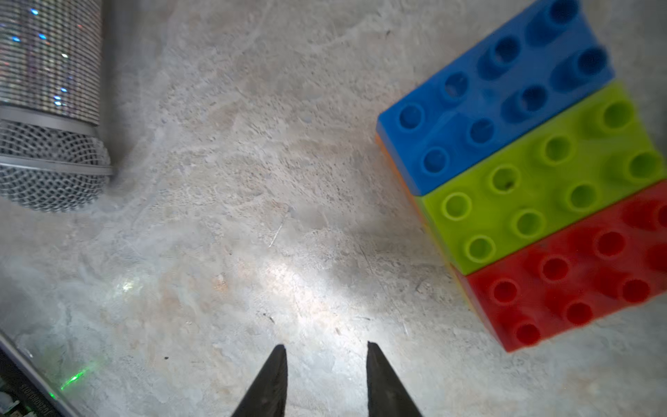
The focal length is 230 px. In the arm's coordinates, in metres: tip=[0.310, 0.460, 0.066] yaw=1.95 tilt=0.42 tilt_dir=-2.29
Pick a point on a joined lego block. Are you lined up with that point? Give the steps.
Joined lego block: pixel (587, 160)
Where the gripper would land: (341, 300)
Error right in the picture ≈ 0.081 m
Error up in the picture ≈ 0.071 m
Picture right, in the arm's axes = (cos(yaw), sin(yaw)) = (cos(1.95), sin(1.95)) = (-0.370, 0.929)
Picture up, in the arm's axes = (-sin(yaw), cos(yaw)) = (-0.929, -0.370)
Move = error right × picture right + error up × picture up = 0.081 × (-0.370, 0.929) + 0.071 × (-0.929, -0.370) = (-0.096, 0.049) m
Goal = tip + move = (0.310, 0.460) + (-0.096, 0.049) = (0.214, 0.509) m
Distance to move = √((-0.096)² + 0.049²) = 0.108 m
Lined up (within 0.02 m)? 0.108 ≥ 0.02, so no
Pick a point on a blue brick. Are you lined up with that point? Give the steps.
Blue brick: pixel (538, 64)
Where the gripper would land: (341, 300)
Error right in the picture ≈ 0.066 m
Error up in the picture ≈ 0.098 m
Picture right, in the arm's axes = (cos(yaw), sin(yaw)) = (cos(1.95), sin(1.95)) = (-0.370, 0.929)
Picture up, in the arm's axes = (-sin(yaw), cos(yaw)) = (-0.929, -0.370)
Move = error right × picture right + error up × picture up = 0.066 × (-0.370, 0.929) + 0.098 × (-0.929, -0.370) = (-0.115, 0.025) m
Goal = tip + move = (0.310, 0.460) + (-0.115, 0.025) = (0.195, 0.485) m
Distance to move = √((-0.115)² + 0.025²) = 0.118 m
Lined up (within 0.02 m)? 0.118 ≥ 0.02, so no
